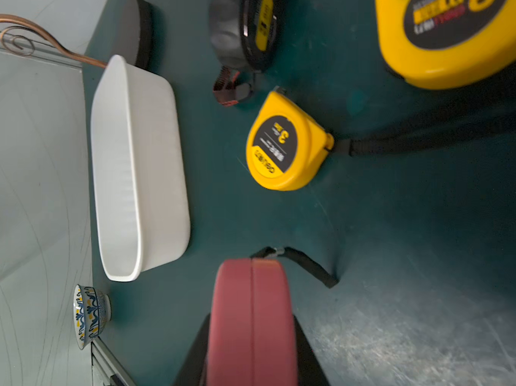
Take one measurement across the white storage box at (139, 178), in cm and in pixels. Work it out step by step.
Real size ≈ 20.8 cm
Endpoints: (129, 64), (147, 269)
Apparent size = √((147 - 129)² + (269 - 64)²) = 206 px
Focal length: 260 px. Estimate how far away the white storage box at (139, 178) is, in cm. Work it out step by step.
Depth = focal length · real size / apparent size = 260 · 20.8 / 206 = 26.3 cm
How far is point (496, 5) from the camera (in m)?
0.096
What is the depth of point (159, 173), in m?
0.279
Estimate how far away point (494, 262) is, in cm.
11.4
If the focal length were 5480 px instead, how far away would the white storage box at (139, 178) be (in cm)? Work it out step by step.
Depth = focal length · real size / apparent size = 5480 · 20.8 / 206 = 553.3 cm
